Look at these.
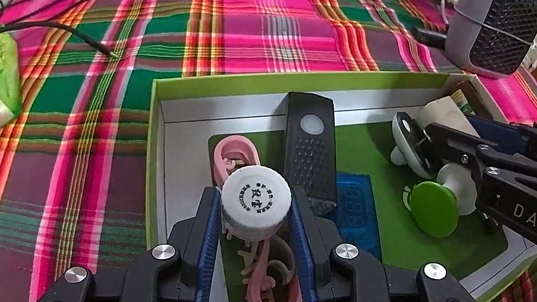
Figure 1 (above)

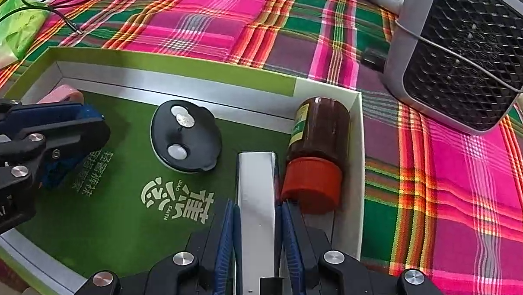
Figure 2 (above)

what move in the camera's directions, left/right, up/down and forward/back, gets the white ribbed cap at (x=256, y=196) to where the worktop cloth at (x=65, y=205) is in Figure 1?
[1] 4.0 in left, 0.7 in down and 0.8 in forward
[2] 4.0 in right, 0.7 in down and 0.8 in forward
[1] 4.0 in left, 0.7 in down and 0.8 in forward
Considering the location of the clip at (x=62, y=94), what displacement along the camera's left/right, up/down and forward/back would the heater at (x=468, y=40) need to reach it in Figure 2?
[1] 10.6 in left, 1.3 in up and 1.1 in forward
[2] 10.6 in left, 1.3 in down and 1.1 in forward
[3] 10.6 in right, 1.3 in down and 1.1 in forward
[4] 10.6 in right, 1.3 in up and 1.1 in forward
[2] 10.6 in left, 1.3 in down and 1.1 in forward
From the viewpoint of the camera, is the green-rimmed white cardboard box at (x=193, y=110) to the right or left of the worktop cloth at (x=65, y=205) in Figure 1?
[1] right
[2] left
[1] right
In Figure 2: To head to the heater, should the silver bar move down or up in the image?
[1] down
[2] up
[2] up
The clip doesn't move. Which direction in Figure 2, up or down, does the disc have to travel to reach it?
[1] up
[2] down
[1] up
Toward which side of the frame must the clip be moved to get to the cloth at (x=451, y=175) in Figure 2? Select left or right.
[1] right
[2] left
[1] right
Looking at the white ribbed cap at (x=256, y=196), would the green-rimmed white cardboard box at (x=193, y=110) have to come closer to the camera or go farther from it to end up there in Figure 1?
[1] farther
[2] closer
[2] closer
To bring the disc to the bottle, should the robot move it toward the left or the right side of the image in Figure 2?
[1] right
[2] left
[1] right
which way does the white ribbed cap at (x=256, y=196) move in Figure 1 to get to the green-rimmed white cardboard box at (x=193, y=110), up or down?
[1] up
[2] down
[1] up
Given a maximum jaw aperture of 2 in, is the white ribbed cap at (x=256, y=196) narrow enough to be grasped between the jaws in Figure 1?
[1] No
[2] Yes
[2] Yes
